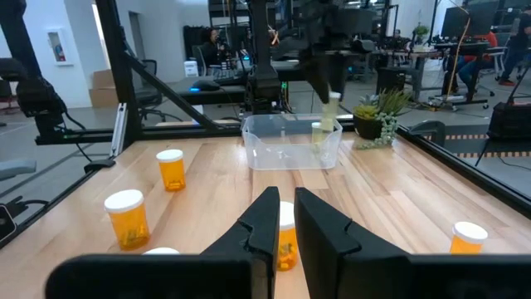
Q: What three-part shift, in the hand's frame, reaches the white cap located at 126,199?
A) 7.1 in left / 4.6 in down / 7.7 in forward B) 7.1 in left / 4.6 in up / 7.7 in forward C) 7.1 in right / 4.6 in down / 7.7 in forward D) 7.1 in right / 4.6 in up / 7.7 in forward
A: A
